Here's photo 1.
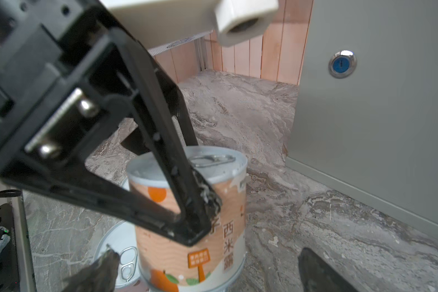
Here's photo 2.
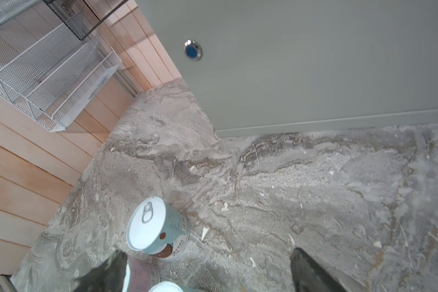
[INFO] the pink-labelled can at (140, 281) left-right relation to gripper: left
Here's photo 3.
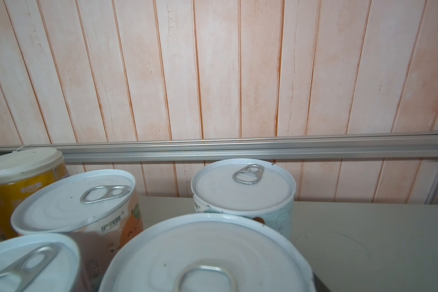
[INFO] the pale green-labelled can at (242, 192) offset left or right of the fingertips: 1 in right
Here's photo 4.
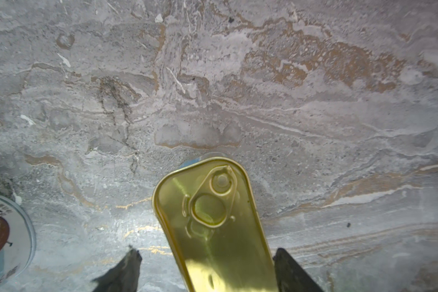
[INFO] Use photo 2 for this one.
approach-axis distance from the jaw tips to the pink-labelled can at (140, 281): 4 in
